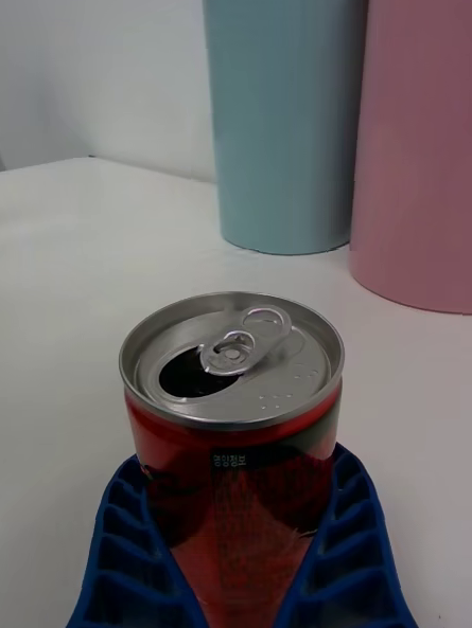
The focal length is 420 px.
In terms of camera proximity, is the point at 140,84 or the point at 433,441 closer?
the point at 433,441

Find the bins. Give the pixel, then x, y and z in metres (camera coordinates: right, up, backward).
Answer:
(296, 115), at (0.049, 0.162, -0.340)

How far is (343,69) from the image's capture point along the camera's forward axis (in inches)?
12.87

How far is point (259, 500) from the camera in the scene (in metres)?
0.10

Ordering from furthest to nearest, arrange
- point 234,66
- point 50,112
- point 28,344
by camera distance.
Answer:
point 50,112
point 234,66
point 28,344

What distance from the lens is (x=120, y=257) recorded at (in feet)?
1.38

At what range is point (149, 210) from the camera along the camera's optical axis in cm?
54.9

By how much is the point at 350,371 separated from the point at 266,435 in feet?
0.57

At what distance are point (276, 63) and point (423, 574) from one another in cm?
34.0

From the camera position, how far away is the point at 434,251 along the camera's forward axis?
0.29m

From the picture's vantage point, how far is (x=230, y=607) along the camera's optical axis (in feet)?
0.38

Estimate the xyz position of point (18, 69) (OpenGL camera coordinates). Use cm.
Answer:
(-51.7, 58.3, -98.9)

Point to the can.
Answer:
(233, 402)

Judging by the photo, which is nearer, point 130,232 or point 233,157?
point 233,157

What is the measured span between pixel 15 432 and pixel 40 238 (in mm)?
312

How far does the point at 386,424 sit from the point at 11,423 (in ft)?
0.67

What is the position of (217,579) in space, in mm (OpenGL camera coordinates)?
(-5, -73, -112)

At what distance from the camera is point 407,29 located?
0.24 meters

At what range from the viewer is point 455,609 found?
0.14 m
